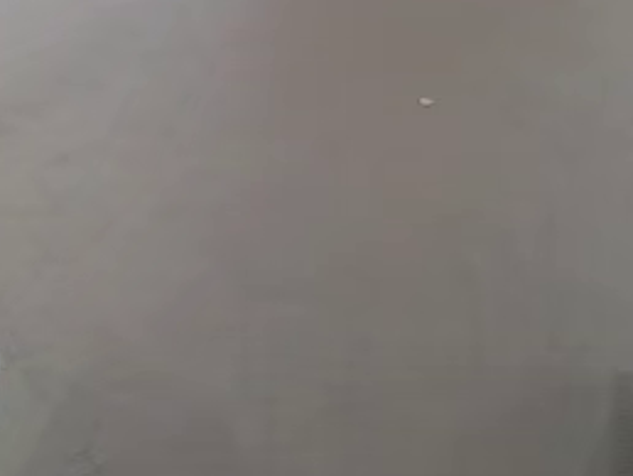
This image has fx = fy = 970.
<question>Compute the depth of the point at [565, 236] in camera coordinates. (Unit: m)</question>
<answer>0.124</answer>
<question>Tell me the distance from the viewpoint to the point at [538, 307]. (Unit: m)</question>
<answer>0.117</answer>
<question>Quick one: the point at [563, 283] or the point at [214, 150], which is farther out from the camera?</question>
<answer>point at [214, 150]</answer>
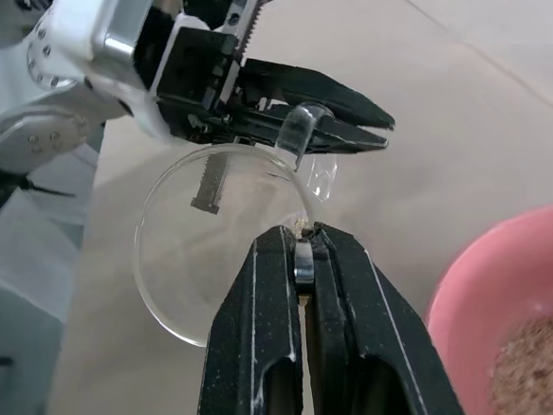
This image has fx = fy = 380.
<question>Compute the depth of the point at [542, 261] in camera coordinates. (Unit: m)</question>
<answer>0.174</answer>
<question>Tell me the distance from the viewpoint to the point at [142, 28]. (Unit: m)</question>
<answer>0.130</answer>
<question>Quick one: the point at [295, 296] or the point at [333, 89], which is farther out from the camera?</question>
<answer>point at [333, 89]</answer>
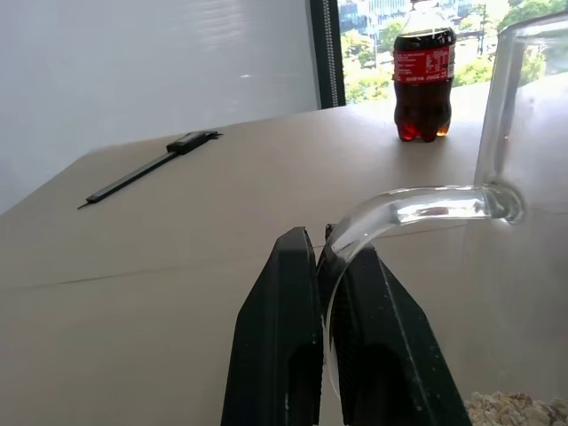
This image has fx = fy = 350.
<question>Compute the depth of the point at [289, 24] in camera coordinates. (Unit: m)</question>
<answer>0.784</answer>
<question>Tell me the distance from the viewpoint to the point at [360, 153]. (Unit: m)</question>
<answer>0.389</answer>
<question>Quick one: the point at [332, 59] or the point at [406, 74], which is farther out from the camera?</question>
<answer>point at [332, 59]</answer>
